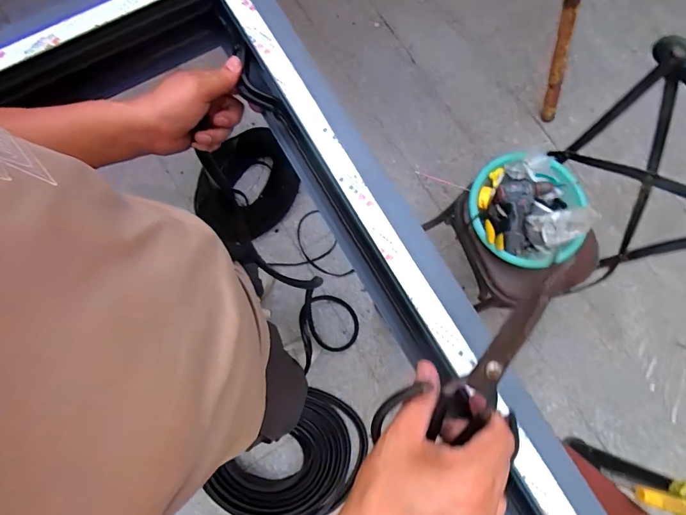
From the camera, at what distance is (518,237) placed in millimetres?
1008

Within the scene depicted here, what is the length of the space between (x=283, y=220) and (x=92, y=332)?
1.367 m

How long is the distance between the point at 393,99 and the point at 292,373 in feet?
4.259

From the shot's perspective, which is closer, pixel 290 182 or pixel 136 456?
pixel 136 456

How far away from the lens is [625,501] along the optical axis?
1.915 feet

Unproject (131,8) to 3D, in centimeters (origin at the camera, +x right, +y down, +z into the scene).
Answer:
(-24.6, -29.0, 45.9)

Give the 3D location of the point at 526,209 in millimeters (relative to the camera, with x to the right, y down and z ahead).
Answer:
(492, -128, 1056)

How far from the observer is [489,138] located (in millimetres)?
1665

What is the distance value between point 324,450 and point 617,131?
1777mm

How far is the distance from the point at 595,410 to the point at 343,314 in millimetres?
997

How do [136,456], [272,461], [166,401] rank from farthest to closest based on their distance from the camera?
[272,461], [166,401], [136,456]

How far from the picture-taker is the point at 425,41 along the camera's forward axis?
181.1 cm

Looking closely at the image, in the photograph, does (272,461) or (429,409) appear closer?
(429,409)

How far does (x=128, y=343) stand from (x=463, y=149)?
65.00 inches

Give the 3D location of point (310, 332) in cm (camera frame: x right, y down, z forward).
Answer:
(-11.7, 27.1, 143.1)

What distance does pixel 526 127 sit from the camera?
1625 millimetres

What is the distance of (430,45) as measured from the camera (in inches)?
71.20

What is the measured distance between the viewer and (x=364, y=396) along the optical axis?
145.5 cm

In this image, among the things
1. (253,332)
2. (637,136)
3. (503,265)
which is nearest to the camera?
(253,332)

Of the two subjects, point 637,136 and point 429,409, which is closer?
point 429,409

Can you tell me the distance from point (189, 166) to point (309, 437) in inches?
45.30

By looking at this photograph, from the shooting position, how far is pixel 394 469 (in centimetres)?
29.4

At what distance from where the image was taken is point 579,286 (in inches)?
45.61
